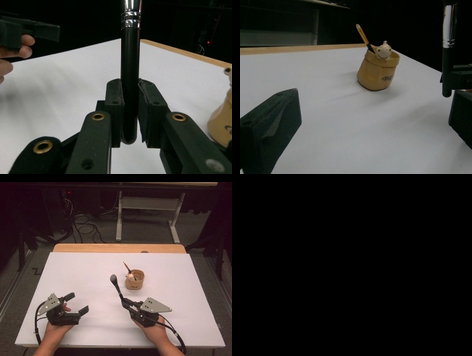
Operator: Compute the norm of the vector from the tan pouch-shaped holder at (377, 72) to the orange-handled brush at (362, 33). Answer in a sentence.
Robot: The vector from the tan pouch-shaped holder at (377, 72) to the orange-handled brush at (362, 33) has a length of 0.082 metres.
Operator: between the spot at pixel (414, 108) and the spot at pixel (305, 67) which is further from camera
Answer in a sentence.
Robot: Seen from the camera, of the spot at pixel (414, 108) and the spot at pixel (305, 67) the further one is the spot at pixel (305, 67).
Operator: What distance separates the tan pouch-shaped holder at (377, 72) from the camera? Answer in a sentence.
Robot: The estimated depth of the tan pouch-shaped holder at (377, 72) from the camera is 0.320 metres.
